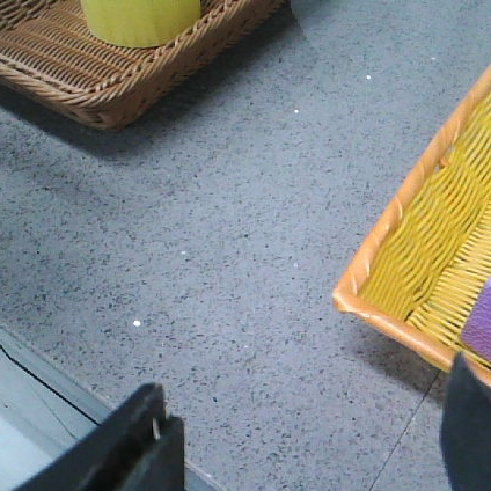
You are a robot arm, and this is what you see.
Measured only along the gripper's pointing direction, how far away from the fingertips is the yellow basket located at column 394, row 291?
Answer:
About 22.0 centimetres along the axis.
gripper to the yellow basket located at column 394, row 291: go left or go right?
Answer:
Right, as far as I can tell.
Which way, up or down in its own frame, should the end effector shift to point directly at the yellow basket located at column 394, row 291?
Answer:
Move down.
